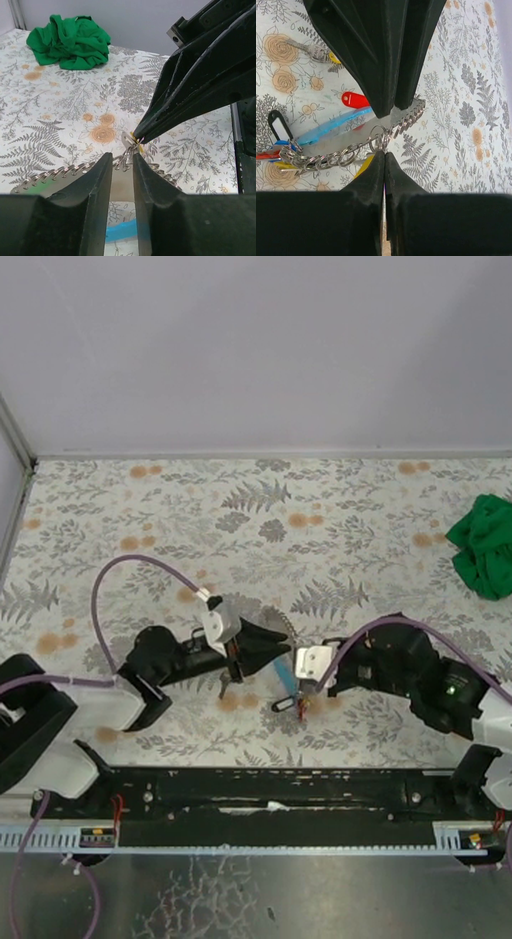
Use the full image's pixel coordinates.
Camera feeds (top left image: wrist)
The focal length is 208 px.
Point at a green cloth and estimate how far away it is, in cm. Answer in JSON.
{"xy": [70, 40], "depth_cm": 50.2}
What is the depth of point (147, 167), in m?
0.114
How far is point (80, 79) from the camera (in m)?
0.504
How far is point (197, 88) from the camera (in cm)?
13.7
